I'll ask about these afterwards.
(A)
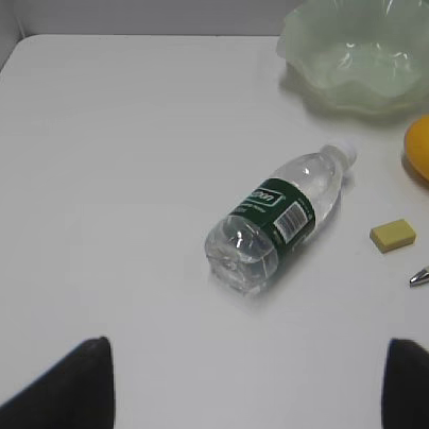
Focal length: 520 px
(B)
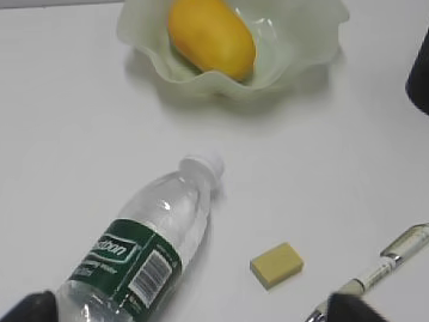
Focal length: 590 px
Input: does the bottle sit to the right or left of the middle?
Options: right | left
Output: left
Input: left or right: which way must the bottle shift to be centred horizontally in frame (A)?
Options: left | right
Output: left
